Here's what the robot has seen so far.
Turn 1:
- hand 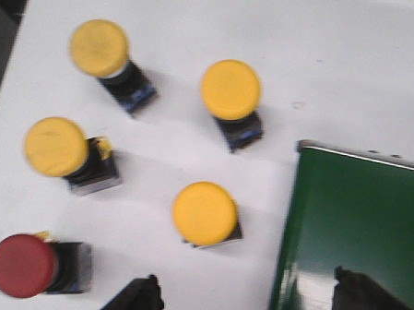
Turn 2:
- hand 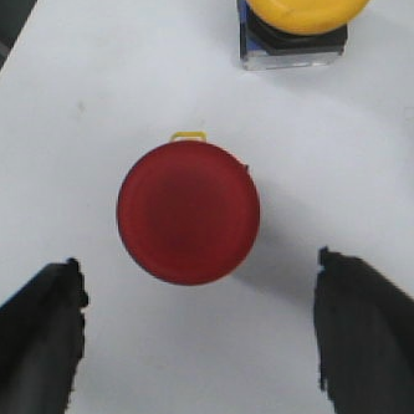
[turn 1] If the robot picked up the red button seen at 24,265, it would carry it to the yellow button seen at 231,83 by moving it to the right in the frame.
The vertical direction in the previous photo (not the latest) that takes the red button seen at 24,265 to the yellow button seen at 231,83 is up.
